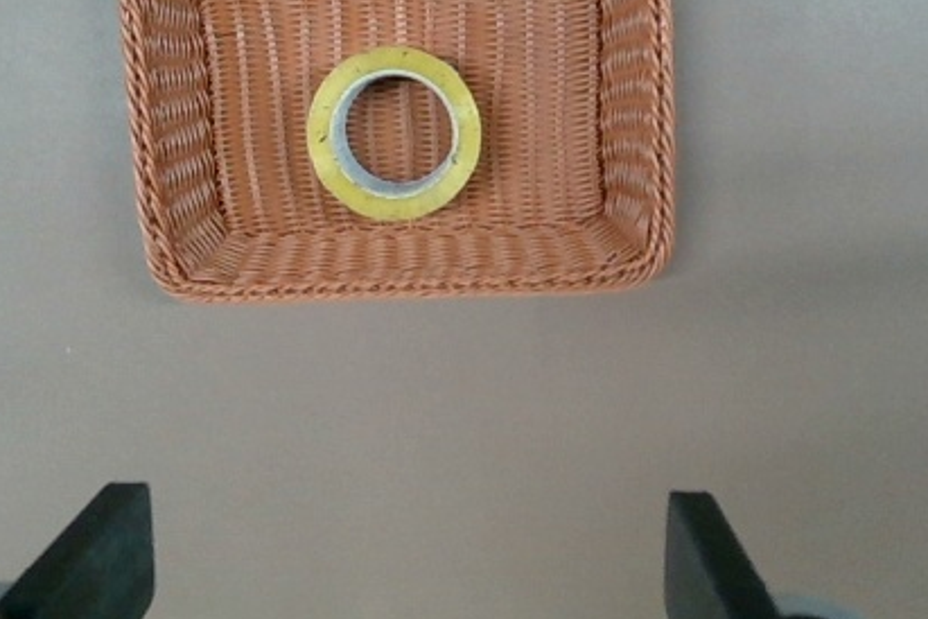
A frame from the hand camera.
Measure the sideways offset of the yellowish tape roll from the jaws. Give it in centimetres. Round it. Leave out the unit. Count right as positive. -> -4
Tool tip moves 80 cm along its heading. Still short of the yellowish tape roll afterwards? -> no
